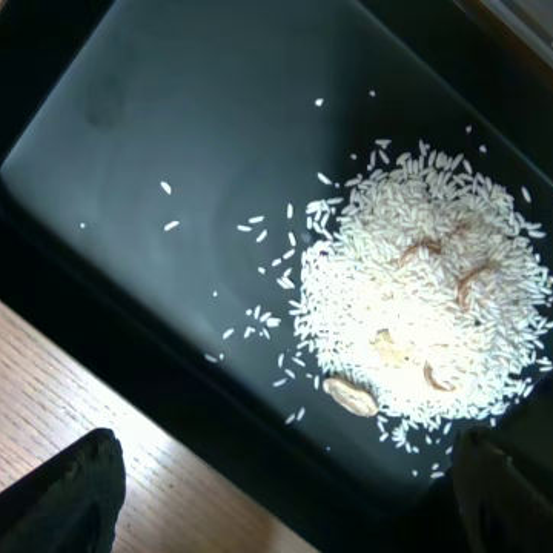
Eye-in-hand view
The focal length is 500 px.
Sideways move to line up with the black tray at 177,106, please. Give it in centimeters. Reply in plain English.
From here, 4.5 cm to the left.

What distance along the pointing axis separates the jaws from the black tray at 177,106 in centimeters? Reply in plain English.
Still 14.9 cm.

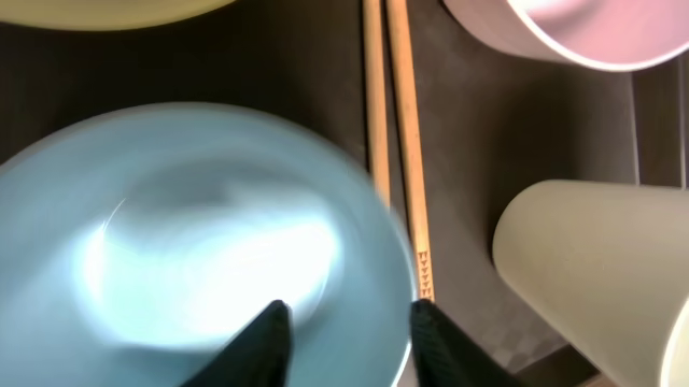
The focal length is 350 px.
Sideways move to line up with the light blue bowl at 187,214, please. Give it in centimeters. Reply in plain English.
From here, 5.5 cm to the left.

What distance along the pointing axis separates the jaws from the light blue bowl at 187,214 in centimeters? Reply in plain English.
Still 3.6 cm.

